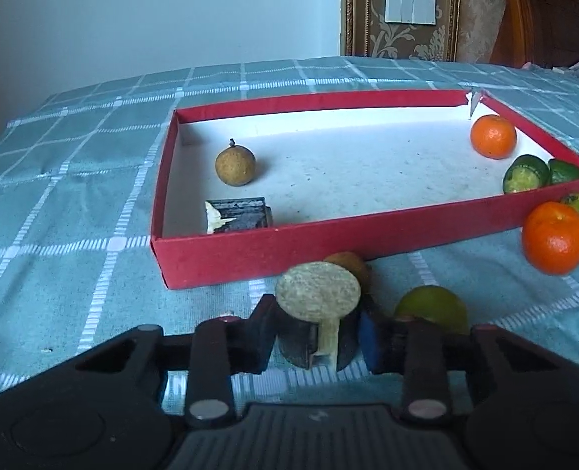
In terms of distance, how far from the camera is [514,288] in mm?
177

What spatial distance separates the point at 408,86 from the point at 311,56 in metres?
0.484

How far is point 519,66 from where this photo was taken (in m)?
0.960

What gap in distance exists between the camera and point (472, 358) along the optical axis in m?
0.084

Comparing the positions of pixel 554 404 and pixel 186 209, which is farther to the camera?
pixel 186 209

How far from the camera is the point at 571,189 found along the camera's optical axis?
205 mm

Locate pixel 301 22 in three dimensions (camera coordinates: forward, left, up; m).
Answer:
(0.815, -0.021, 0.523)

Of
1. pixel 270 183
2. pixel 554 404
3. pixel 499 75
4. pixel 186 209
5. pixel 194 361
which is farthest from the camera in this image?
pixel 499 75

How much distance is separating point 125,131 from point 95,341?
11.13 inches

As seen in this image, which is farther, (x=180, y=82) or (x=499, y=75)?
(x=499, y=75)

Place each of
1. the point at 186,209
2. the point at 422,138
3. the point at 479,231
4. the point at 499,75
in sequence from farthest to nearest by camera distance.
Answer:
1. the point at 499,75
2. the point at 422,138
3. the point at 186,209
4. the point at 479,231

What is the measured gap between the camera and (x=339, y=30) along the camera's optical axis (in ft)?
2.614

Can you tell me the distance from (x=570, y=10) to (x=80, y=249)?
1.757 metres

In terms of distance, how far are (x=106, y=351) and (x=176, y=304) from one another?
99 mm

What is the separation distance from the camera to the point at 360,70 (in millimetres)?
548

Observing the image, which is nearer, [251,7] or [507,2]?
[251,7]

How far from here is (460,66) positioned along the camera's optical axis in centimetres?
62.2

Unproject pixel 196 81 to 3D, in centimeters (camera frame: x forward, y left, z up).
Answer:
(52.3, 14.5, 23.0)

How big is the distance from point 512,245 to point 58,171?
0.383 metres

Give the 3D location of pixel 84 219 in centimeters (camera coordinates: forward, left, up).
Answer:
(24.4, 15.0, 0.9)

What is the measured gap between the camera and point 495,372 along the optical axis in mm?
68

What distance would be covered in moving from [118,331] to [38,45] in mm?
793

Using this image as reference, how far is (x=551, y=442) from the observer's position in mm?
43
